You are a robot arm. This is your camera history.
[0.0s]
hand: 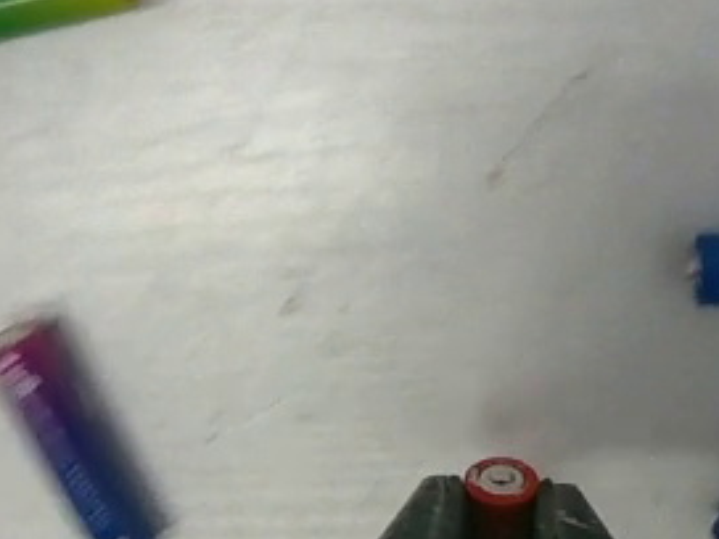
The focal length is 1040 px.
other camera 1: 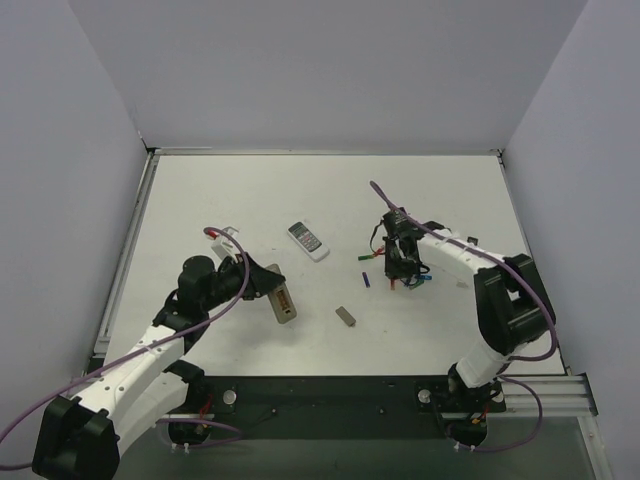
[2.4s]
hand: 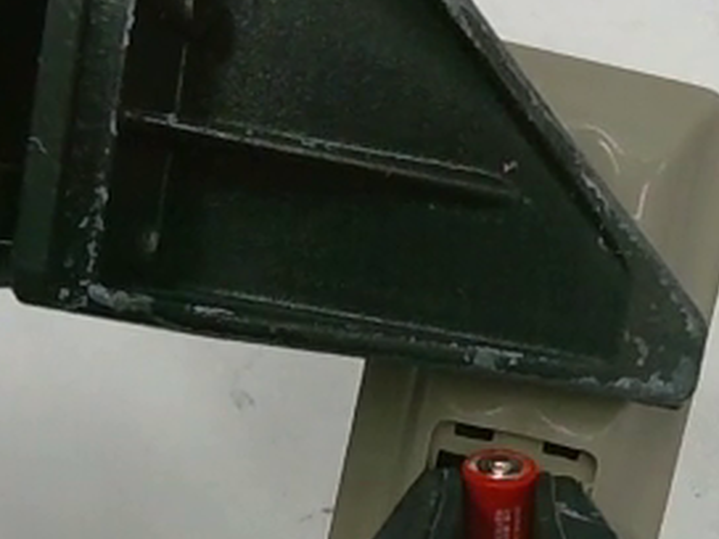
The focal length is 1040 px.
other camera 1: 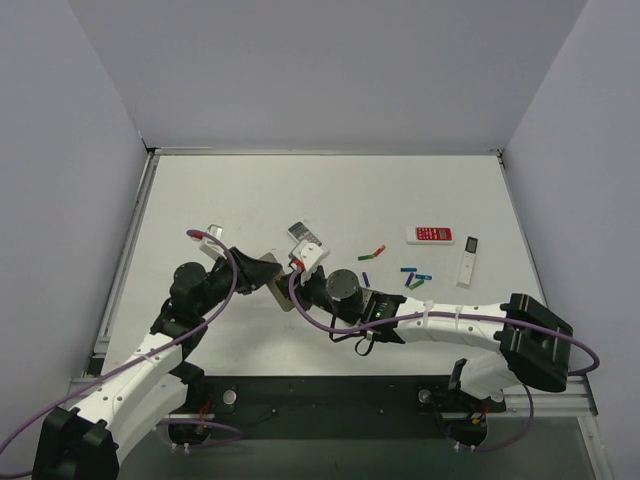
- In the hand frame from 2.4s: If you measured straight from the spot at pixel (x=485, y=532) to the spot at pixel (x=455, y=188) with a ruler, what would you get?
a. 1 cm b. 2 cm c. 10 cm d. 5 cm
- d
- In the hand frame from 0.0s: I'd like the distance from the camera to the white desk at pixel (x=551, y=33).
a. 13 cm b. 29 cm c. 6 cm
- a
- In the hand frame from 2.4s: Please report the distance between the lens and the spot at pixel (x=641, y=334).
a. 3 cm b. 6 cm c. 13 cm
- c
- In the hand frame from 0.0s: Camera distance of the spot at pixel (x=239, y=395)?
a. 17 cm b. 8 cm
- a
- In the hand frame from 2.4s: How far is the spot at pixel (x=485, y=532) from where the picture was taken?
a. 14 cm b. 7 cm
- a
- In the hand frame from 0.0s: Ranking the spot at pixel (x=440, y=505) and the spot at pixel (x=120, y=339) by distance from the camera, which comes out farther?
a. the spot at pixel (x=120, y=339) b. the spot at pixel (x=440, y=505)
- a
